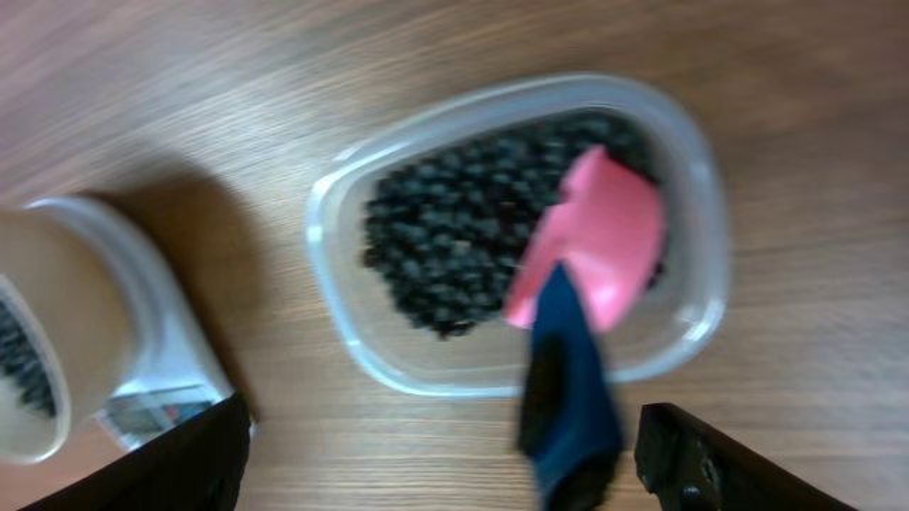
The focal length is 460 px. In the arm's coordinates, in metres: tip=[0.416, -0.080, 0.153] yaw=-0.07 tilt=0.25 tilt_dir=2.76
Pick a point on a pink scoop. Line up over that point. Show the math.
Pink scoop: at (598, 233)
Where the gripper would land: (517, 236)
Offset right in the image ≈ 0.034 m
Offset up in the image ≈ 0.012 m
Image right, in the arm's axes = (cos(yaw), sin(yaw)) = (cos(-0.07), sin(-0.07)) = (0.998, -0.070)
Image up, in the arm's axes = (-sin(yaw), cos(yaw)) = (0.070, 0.998)
Move = offset right · image right + offset up · image up = 0.034 · (0.998, -0.070) + 0.012 · (0.070, 0.998) = (0.035, 0.010) m
Target = tip + move = (0.416, -0.080) + (0.035, 0.010) = (0.451, -0.070) m
Distance to move = √(0.035² + 0.010²) = 0.036 m
Lined up already (within 0.02 m)? 0.036 ≥ 0.02, so no
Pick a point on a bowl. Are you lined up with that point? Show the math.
Bowl: at (469, 366)
Where the gripper would land: (517, 236)
Offset right in the image ≈ -0.028 m
Offset up in the image ≈ -0.100 m
Image right, in the arm's axes = (cos(yaw), sin(yaw)) = (cos(-0.07), sin(-0.07)) = (0.998, -0.070)
Image up, in the arm's axes = (-sin(yaw), cos(yaw)) = (0.070, 0.998)
Move = offset right · image right + offset up · image up = -0.028 · (0.998, -0.070) + (-0.100) · (0.070, 0.998) = (-0.035, -0.098) m
Target = tip + move = (0.416, -0.080) + (-0.035, -0.098) = (0.381, -0.178) m
Distance to move = √((-0.035)² + (-0.098)²) = 0.104 m
Lined up (within 0.02 m)? 0.104 ≥ 0.02, so no
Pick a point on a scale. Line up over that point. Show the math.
Scale: at (175, 383)
Where the gripper would land: (517, 236)
Offset right in the image ≈ -0.253 m
Offset up in the image ≈ -0.149 m
Image right, in the arm's axes = (cos(yaw), sin(yaw)) = (cos(-0.07), sin(-0.07)) = (0.998, -0.070)
Image up, in the arm's axes = (-sin(yaw), cos(yaw)) = (0.070, 0.998)
Move = offset right · image right + offset up · image up = -0.253 · (0.998, -0.070) + (-0.149) · (0.070, 0.998) = (-0.263, -0.131) m
Target = tip + move = (0.416, -0.080) + (-0.263, -0.131) = (0.153, -0.211) m
Distance to move = √((-0.263)² + (-0.131)²) = 0.294 m
Lined up already (within 0.02 m)? 0.294 ≥ 0.02, so no
